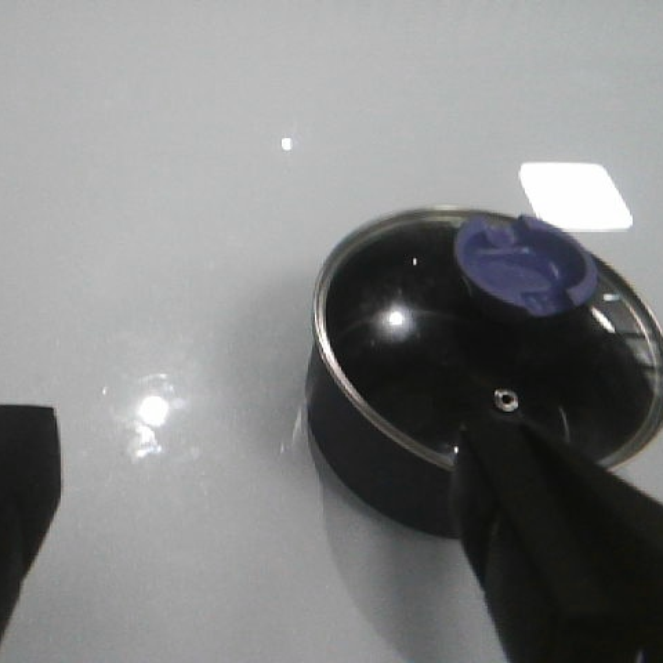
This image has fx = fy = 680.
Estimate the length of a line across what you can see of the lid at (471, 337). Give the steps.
True size ≈ 16.8 cm
Edges: (316, 337), (662, 337)
Size in the image = 662 − 316 = 346 px
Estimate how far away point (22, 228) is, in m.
0.473
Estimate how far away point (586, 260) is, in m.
0.297
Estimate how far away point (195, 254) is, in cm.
47.0
